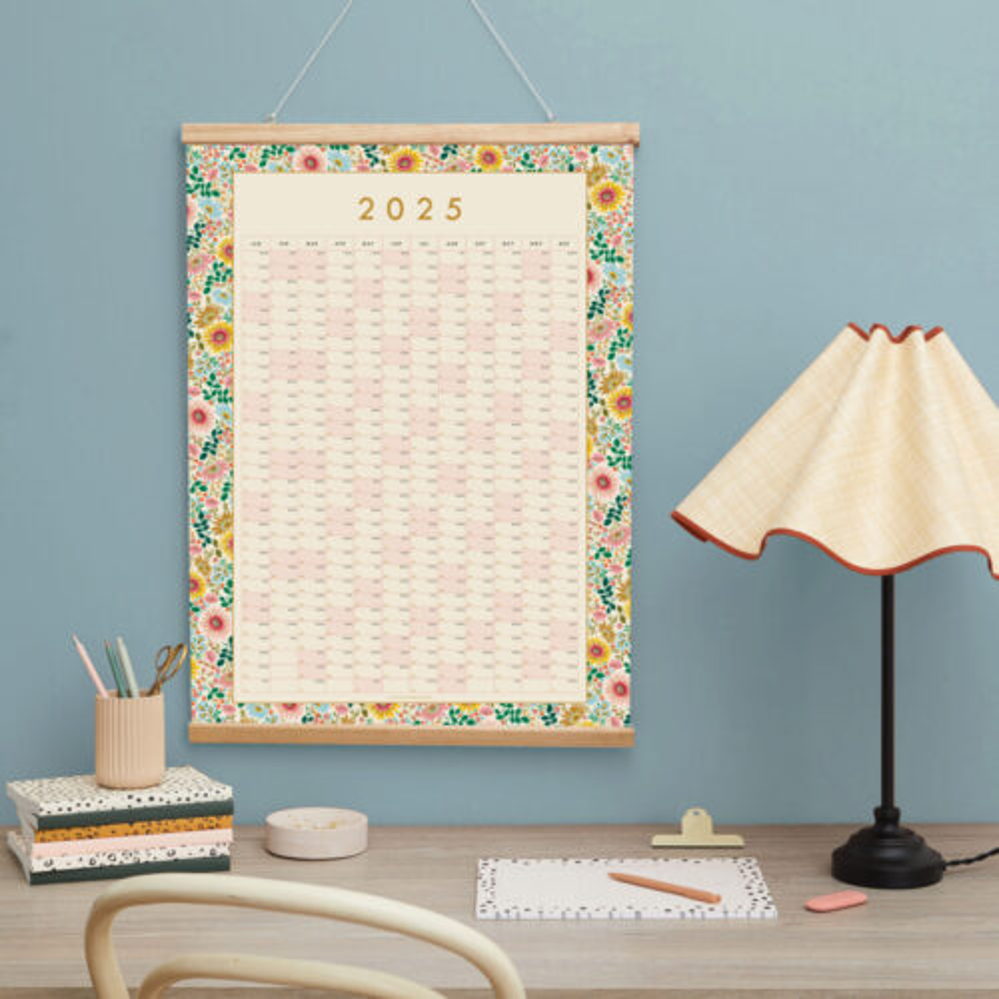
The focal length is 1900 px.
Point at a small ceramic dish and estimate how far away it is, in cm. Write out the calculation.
Pixel: (316, 834)
Opposite edges: (268, 834), (366, 832)
Size in the image = sqrt((366 - 268)^2 + (834 - 832)^2) = 98 px
Real size: about 9.6 cm
Depth = focal length * real size / size in the image = 1900 * 9.6 / 98 = 186.1 cm
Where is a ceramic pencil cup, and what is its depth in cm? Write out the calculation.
Pixel: (128, 740)
Opposite edges: (128, 786), (130, 698)
Size in the image = sqrt((130 - 128)^2 + (786 - 698)^2) = 88 px
Real size: about 8.6 cm
Depth = focal length * real size / size in the image = 1900 * 8.6 / 88 = 185.7 cm
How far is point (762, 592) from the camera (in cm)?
198.8
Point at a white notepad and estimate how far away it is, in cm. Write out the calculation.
Pixel: (620, 898)
Opposite edges: (480, 890), (768, 890)
Size in the image = 768 - 480 = 288 px
Real size: about 26.5 cm
Depth = focal length * real size / size in the image = 1900 * 26.5 / 288 = 174.8 cm
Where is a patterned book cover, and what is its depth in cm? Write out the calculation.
Pixel: (116, 802)
Opposite edges: (14, 804), (230, 796)
Size in the image = sqrt((230 - 14)^2 + (804 - 796)^2) = 216 px
Real size: about 20.6 cm
Depth = focal length * real size / size in the image = 1900 * 20.6 / 216 = 181.2 cm
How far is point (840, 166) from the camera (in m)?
1.98
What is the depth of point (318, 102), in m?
1.98
